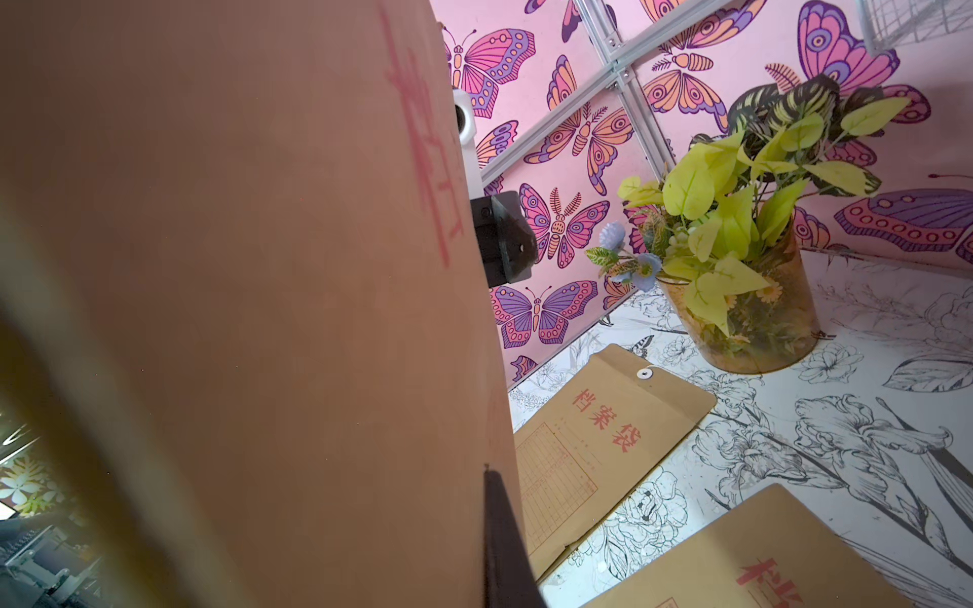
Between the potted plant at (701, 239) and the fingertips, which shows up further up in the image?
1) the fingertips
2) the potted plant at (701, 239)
2
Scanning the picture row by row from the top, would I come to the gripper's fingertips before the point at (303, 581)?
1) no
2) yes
2
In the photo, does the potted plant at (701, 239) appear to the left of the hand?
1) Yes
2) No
2
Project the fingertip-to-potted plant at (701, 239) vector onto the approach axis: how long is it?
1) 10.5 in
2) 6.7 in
1
